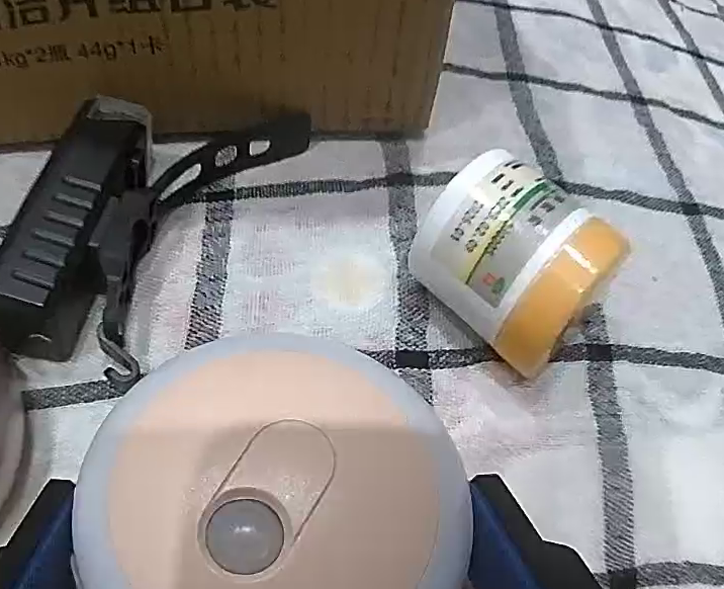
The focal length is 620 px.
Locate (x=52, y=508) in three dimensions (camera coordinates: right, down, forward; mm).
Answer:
(-51, 36, 91)

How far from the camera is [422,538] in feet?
0.30

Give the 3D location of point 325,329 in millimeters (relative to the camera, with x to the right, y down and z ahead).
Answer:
(-9, 9, 152)

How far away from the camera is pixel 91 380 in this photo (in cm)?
13.8

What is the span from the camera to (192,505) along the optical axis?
0.285ft

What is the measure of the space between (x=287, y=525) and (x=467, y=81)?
177 millimetres

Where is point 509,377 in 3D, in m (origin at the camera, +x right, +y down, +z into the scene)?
(0.036, 0.020, 0.150)

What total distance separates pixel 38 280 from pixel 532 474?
0.12 meters

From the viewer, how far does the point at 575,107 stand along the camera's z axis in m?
0.21

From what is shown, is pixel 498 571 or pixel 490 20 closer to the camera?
pixel 498 571

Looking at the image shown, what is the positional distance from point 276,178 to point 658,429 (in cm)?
12.7

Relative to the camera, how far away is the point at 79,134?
14.7 cm

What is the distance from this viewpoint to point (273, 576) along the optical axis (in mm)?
83

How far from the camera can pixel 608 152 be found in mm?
203

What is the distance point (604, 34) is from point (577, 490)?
0.21 metres

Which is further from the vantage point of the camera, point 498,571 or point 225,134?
point 225,134

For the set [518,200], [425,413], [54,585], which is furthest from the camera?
[518,200]

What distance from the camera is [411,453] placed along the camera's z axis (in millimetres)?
98

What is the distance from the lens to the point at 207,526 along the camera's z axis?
0.281ft

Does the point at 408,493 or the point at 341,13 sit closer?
the point at 408,493

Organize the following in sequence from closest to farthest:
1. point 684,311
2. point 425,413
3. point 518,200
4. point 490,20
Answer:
point 425,413 < point 518,200 < point 684,311 < point 490,20

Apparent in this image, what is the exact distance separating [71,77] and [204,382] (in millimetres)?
106

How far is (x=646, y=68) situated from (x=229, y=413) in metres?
0.24
